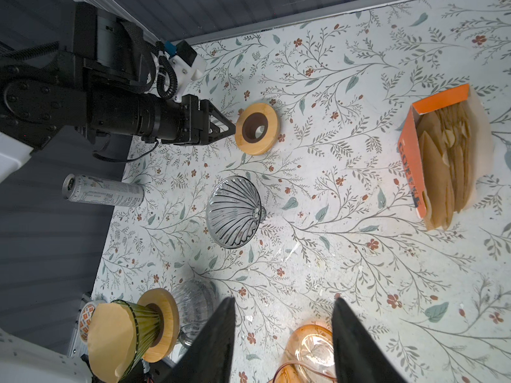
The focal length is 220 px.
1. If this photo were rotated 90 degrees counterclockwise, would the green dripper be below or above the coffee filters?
below
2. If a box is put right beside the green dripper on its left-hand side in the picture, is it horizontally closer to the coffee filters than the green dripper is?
no
